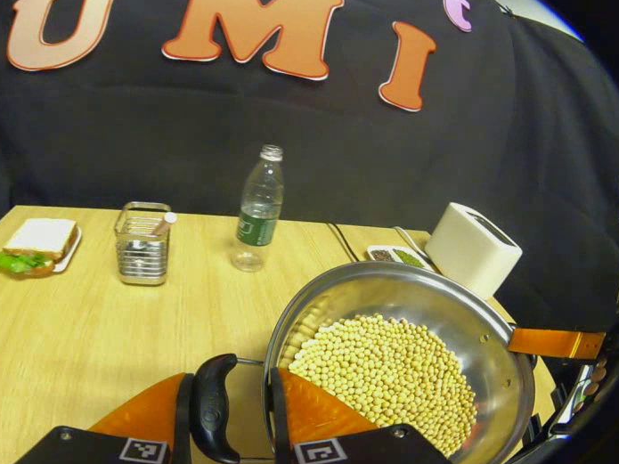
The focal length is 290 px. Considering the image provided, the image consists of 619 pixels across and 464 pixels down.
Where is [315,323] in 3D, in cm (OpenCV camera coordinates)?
(0.9, 9.2, 24.3)

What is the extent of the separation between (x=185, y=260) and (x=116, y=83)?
461mm

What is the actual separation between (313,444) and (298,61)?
67.6cm

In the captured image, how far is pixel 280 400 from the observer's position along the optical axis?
0.336 feet

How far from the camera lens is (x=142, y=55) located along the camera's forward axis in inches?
15.96

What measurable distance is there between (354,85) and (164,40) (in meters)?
0.44

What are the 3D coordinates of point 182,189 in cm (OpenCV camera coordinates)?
(-30.4, -12.1, 63.4)

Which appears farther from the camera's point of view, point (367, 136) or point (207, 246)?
point (367, 136)

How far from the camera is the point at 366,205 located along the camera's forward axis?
82.4 cm

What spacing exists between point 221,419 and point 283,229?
0.53m

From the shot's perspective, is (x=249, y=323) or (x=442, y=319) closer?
(x=442, y=319)

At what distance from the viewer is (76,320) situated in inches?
10.05

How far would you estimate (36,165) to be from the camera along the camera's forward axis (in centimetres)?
44.6

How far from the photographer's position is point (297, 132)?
63.3cm

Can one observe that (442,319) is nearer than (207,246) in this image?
Yes

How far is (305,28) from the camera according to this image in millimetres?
477

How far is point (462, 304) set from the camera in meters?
0.27

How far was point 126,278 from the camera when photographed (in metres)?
0.34

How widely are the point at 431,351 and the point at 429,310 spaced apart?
0.05 metres

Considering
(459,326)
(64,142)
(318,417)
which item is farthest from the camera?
(64,142)

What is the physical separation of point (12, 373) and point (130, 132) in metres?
0.58

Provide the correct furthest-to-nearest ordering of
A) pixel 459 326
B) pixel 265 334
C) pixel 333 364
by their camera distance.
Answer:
1. pixel 265 334
2. pixel 459 326
3. pixel 333 364

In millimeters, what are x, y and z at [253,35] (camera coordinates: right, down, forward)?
(-79, -470, 458)
